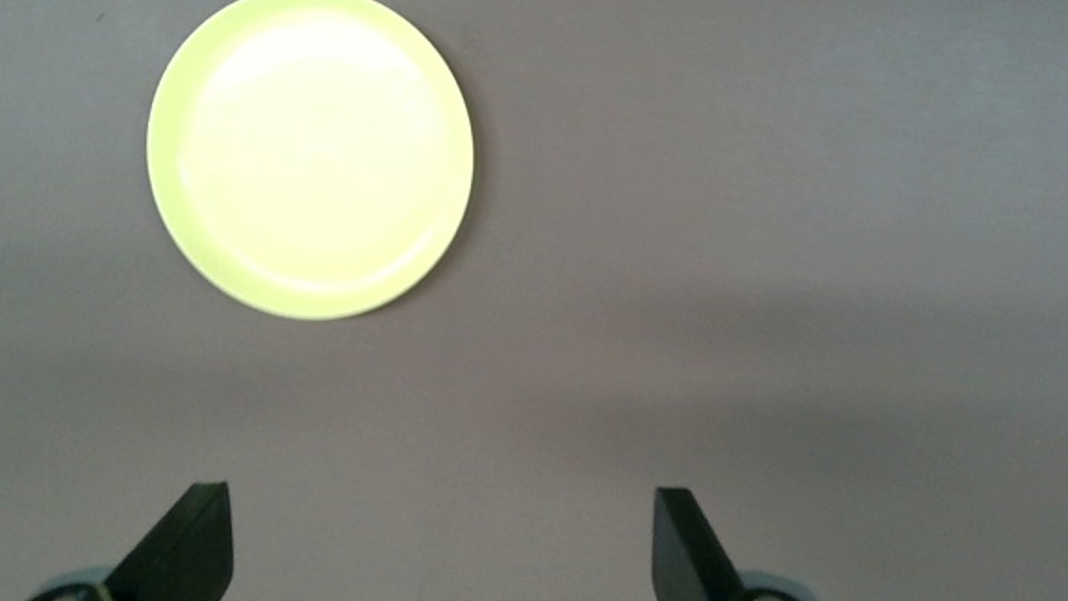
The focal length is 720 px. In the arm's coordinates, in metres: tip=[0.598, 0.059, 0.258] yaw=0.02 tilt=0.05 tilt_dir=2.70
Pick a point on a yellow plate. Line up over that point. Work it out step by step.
Yellow plate: pixel (310, 151)
Going straight down, the gripper lands at: (496, 305)
Gap right in the image ≈ -0.105 m
Gap up in the image ≈ 0.091 m
Image right, in the arm's axes = (cos(yaw), sin(yaw)) = (cos(0.02), sin(0.02)) = (1.000, 0.020)
Image up, in the arm's axes = (-sin(yaw), cos(yaw)) = (-0.020, 1.000)
Move = gap right · image right + gap up · image up = -0.105 · (1.000, 0.020) + 0.091 · (-0.020, 1.000) = (-0.107, 0.089) m
Target = tip + move = (0.598, 0.059) + (-0.107, 0.089) = (0.491, 0.148) m
Length of the move = √((-0.107)² + 0.089²) = 0.139 m
Lined up to begin with (within 0.02 m)? 0.139 ≥ 0.02, so no
